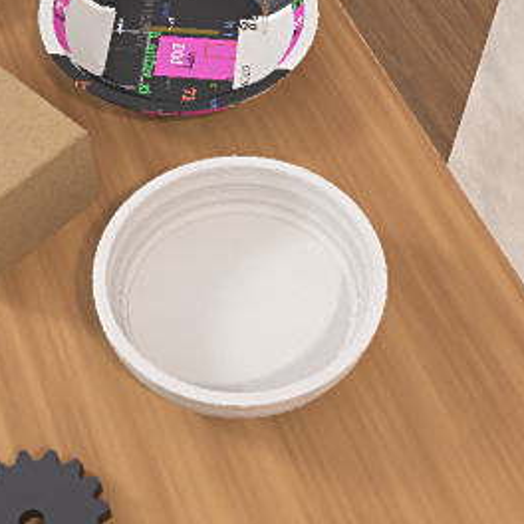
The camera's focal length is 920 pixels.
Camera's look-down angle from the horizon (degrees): 57°
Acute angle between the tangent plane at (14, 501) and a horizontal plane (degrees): 1°
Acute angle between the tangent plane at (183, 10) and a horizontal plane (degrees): 0°
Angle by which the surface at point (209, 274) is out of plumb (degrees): 90°
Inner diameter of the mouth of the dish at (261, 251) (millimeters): 75 mm
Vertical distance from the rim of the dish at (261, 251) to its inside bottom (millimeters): 19 mm
